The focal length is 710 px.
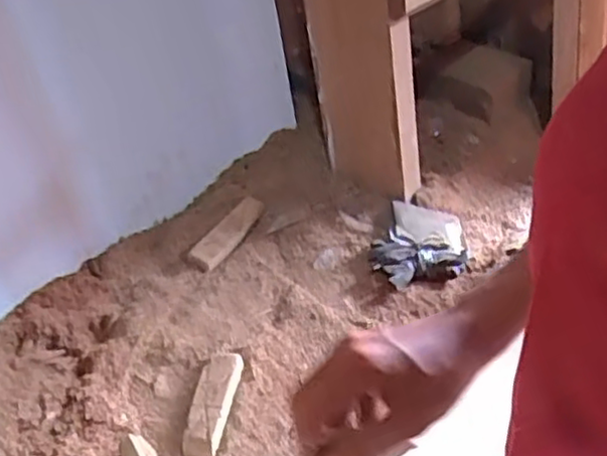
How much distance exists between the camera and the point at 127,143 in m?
0.87

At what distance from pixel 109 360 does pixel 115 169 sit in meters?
0.24

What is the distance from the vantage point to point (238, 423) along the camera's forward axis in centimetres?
69.4

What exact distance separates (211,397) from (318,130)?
0.48 meters

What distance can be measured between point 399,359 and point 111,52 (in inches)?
19.80

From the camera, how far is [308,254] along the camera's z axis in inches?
34.81

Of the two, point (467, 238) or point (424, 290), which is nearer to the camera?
point (424, 290)

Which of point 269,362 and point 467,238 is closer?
point 269,362

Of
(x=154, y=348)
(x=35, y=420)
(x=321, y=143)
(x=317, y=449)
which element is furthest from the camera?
(x=321, y=143)

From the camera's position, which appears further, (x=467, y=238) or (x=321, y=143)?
(x=321, y=143)

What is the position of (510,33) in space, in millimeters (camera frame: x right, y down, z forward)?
(387, -362, 1319)

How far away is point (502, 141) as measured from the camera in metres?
1.08

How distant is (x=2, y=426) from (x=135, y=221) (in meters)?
0.30

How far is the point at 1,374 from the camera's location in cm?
75.8

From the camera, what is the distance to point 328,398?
0.46 meters

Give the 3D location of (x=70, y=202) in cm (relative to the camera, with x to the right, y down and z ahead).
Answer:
(-26.7, -2.8, 84.1)

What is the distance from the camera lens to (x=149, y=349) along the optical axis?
0.78 m

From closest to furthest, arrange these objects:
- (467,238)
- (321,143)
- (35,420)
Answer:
1. (35,420)
2. (467,238)
3. (321,143)

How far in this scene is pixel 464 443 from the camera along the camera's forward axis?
63.7 cm

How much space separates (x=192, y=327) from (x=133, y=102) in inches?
11.07

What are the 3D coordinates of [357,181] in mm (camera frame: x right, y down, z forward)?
(77, -65, 1003)

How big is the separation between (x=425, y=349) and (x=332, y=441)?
0.09 metres

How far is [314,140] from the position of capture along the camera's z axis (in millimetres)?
1041
